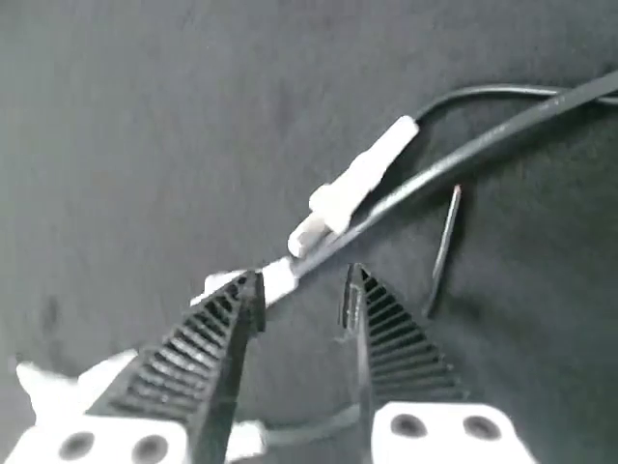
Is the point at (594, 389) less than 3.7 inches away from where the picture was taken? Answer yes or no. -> No.
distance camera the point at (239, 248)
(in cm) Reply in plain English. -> Along the camera's viewing axis, the point at (239, 248) is 19.0 centimetres out.
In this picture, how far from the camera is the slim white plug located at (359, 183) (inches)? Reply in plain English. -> The estimated depth of the slim white plug located at (359, 183) from the camera is 5.8 inches.
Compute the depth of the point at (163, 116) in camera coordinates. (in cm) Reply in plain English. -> Relative to the camera, the point at (163, 116) sits at a depth of 21.2 centimetres.
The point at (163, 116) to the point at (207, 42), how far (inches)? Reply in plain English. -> The distance from the point at (163, 116) to the point at (207, 42) is 1.7 inches.
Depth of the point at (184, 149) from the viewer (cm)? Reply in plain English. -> The point at (184, 149) is at a depth of 20.5 centimetres.
